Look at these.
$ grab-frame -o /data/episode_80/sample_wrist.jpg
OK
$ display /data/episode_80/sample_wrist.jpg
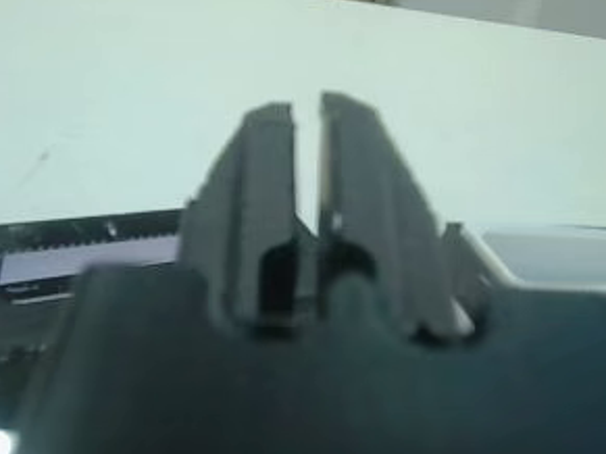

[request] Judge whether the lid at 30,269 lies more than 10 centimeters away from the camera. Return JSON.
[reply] {"estimate": true}
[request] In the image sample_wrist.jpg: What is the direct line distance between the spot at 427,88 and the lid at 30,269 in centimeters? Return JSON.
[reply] {"estimate_cm": 37}
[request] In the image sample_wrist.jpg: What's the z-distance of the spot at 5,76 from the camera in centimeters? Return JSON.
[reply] {"estimate_cm": 35}
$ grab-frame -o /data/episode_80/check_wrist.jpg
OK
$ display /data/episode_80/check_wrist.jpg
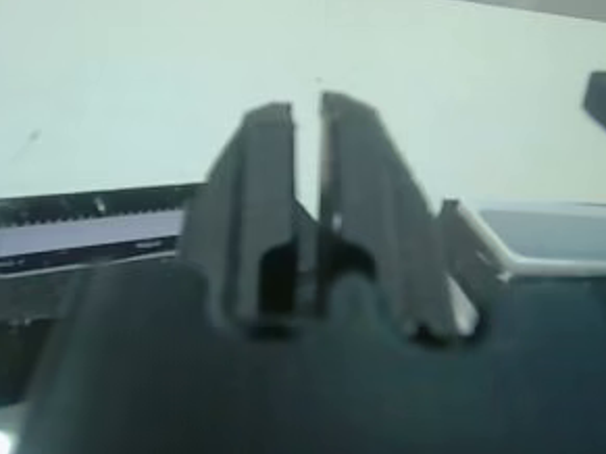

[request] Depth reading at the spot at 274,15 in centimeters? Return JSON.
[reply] {"estimate_cm": 53}
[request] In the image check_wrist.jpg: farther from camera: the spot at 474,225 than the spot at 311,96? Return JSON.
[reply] {"estimate": false}
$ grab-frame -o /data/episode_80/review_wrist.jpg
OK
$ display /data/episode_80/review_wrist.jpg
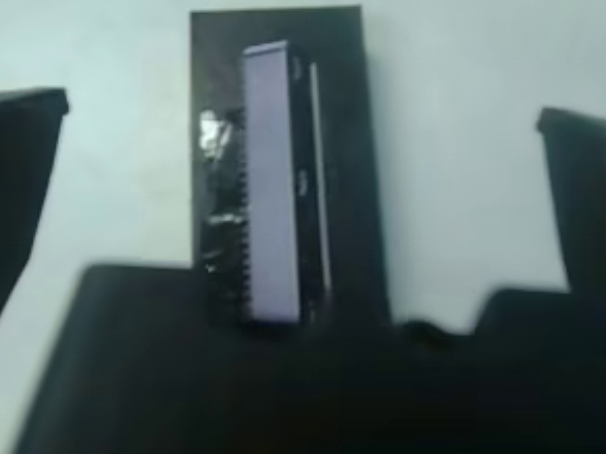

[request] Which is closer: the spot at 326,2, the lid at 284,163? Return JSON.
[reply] {"estimate": "lid at 284,163"}
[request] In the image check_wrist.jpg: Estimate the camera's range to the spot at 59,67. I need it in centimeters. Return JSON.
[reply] {"estimate_cm": 35}
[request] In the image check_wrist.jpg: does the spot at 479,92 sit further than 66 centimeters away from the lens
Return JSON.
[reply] {"estimate": false}
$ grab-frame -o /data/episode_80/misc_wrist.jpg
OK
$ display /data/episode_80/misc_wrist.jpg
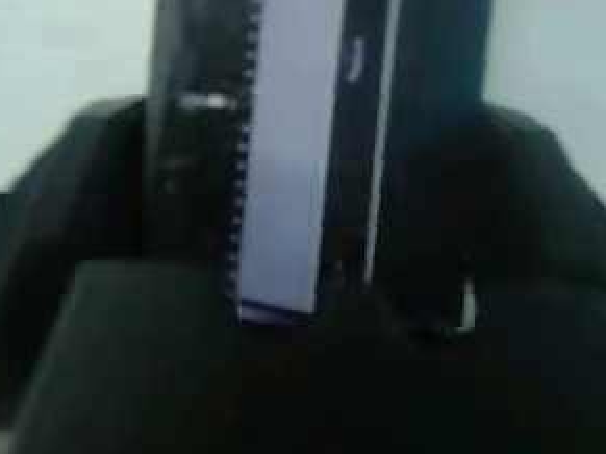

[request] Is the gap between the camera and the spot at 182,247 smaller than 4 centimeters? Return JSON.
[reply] {"estimate": false}
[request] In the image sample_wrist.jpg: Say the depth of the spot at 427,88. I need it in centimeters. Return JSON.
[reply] {"estimate_cm": 47}
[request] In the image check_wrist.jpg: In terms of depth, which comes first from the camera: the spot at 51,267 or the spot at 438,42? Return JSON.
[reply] {"estimate": "spot at 51,267"}
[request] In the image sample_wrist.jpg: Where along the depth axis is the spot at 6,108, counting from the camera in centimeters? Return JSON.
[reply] {"estimate_cm": 31}
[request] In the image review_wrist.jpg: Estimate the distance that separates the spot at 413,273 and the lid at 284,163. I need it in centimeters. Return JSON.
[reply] {"estimate_cm": 6}
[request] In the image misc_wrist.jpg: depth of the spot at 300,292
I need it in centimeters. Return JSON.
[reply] {"estimate_cm": 9}
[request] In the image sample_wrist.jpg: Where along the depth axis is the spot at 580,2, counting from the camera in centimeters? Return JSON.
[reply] {"estimate_cm": 218}
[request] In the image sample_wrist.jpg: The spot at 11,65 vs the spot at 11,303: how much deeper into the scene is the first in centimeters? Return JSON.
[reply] {"estimate_cm": 20}
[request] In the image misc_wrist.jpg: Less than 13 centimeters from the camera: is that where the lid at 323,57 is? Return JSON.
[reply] {"estimate": true}
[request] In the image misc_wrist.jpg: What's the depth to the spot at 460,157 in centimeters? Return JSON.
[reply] {"estimate_cm": 10}
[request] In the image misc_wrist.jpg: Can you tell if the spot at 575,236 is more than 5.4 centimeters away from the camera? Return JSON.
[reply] {"estimate": true}
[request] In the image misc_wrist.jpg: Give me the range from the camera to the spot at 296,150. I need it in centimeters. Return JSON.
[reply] {"estimate_cm": 9}
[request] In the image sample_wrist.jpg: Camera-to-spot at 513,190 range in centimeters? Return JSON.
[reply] {"estimate_cm": 34}
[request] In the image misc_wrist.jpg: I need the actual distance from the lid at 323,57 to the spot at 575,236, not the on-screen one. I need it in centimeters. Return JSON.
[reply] {"estimate_cm": 4}
